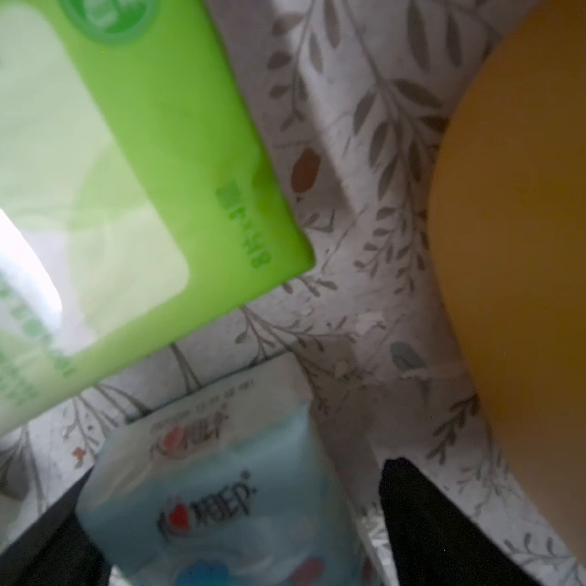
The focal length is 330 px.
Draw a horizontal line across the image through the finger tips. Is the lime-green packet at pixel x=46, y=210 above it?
Yes.
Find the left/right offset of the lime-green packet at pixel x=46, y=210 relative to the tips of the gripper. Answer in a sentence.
The side-to-side move that centers the gripper on the lime-green packet at pixel x=46, y=210 is 1.2in left.
